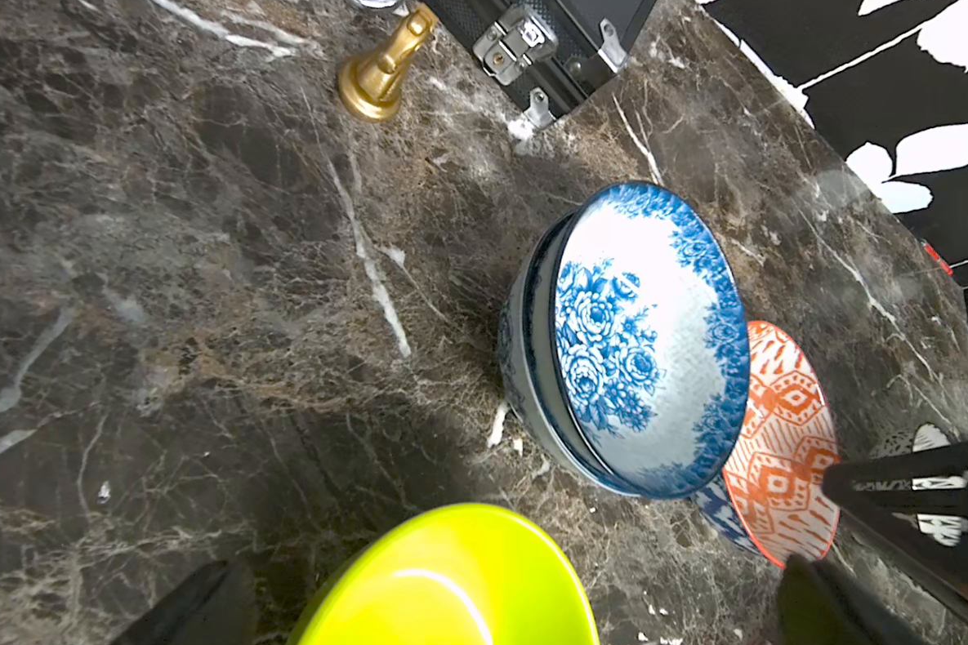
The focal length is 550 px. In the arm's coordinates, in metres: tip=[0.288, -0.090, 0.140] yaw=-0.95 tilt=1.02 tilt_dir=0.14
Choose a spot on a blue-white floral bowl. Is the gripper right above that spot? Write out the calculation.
Blue-white floral bowl: at (646, 304)
Spot straight below the gripper: (346, 557)
Gap right in the picture ~ 0.144 m
Gap up in the picture ~ 0.101 m
Picture right, in the arm's axes = (cos(yaw), sin(yaw)) = (cos(-0.95), sin(-0.95)) = (0.582, -0.813)
Picture up, in the arm's axes = (-sin(yaw), cos(yaw)) = (0.813, 0.582)
Move = gap right * picture right + gap up * picture up = 0.144 * (0.582, -0.813) + 0.101 * (0.813, 0.582) = (0.166, -0.058) m
New position = tip + move = (0.288, -0.090) + (0.166, -0.058) = (0.454, -0.148) m
Length of the move = sqrt(0.166**2 + (-0.058)**2) = 0.176 m
Lined up (within 0.02 m)? 0.176 >= 0.02, so no
